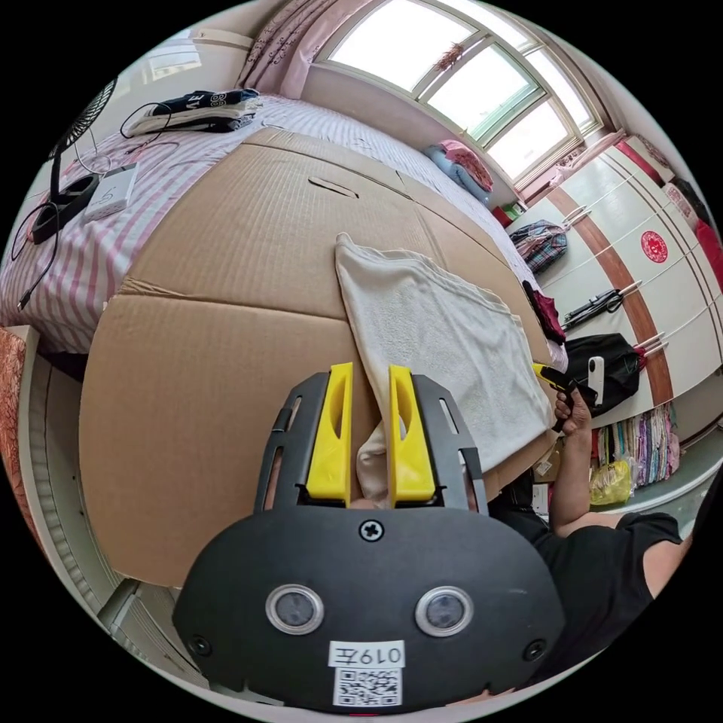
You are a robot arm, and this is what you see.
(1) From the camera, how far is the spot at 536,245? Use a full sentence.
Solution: The distance from the camera to the spot at 536,245 is 202.8 centimetres.
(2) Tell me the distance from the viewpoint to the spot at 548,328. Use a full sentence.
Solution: Looking through the camera, the spot at 548,328 is about 101.6 centimetres away.
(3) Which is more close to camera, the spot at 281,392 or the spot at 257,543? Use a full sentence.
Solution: Between the spot at 281,392 and the spot at 257,543, the lens is nearest to the spot at 257,543.
